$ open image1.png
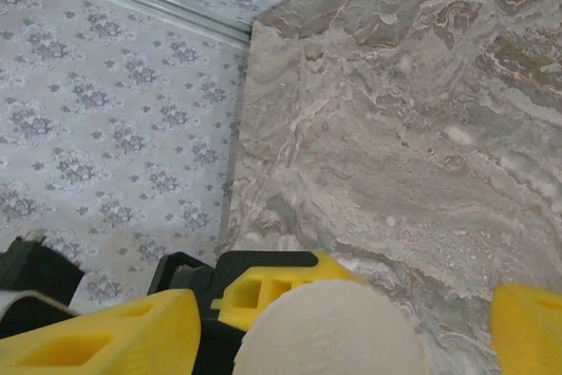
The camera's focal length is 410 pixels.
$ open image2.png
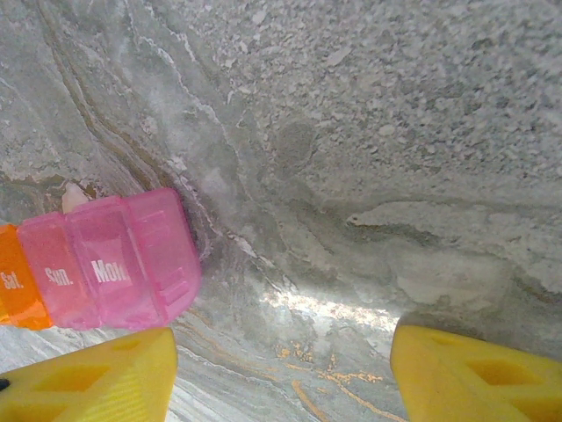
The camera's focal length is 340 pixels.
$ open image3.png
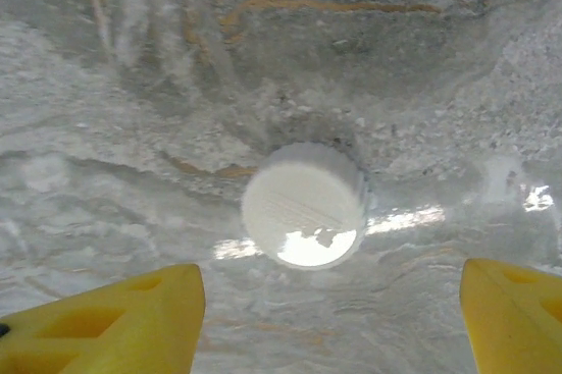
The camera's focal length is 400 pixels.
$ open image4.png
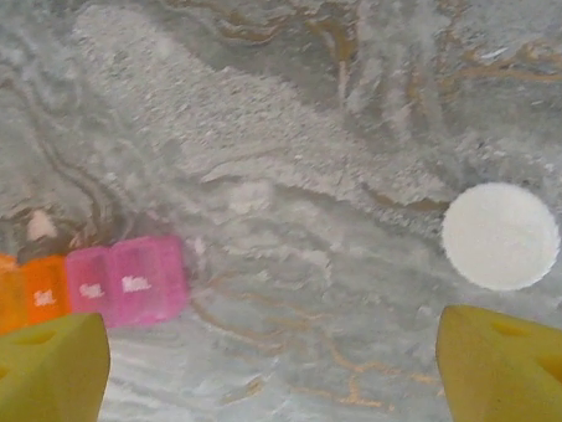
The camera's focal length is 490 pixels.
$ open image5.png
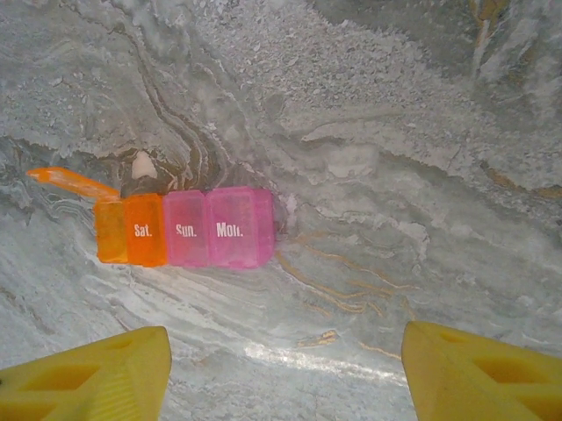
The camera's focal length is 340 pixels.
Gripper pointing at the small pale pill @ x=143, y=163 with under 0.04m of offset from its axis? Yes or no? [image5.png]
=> no
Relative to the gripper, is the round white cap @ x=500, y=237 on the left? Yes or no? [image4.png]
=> no
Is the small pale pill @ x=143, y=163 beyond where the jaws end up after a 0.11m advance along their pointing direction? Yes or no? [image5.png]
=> yes
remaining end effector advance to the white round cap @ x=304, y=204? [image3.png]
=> About 0.034m, forward only.
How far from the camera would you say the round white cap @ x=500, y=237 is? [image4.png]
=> 0.182m, roughly.
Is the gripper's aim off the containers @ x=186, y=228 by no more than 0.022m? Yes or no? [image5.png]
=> no
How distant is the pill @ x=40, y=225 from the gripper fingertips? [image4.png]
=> 0.231m.
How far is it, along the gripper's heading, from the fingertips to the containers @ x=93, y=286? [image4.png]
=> Something like 0.117m.
